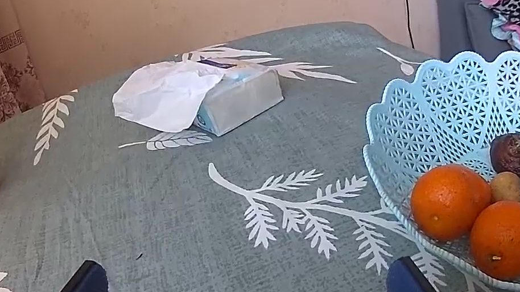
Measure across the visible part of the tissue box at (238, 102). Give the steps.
Real span ≈ 4.9 cm
Endpoints: (224, 79), (249, 119)
Span in the image = √((249 − 224)² + (119 − 79)²) = 47 px
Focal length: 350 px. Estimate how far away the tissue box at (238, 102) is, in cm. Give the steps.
Distance = focal length × real span ÷ span in the image = 350 × 4.9 ÷ 47 = 36.5 cm
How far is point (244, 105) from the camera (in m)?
0.35
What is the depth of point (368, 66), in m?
0.42
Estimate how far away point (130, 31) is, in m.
1.11
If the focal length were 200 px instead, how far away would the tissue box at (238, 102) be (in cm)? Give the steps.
Distance = focal length × real span ÷ span in the image = 200 × 4.9 ÷ 47 = 20.9 cm
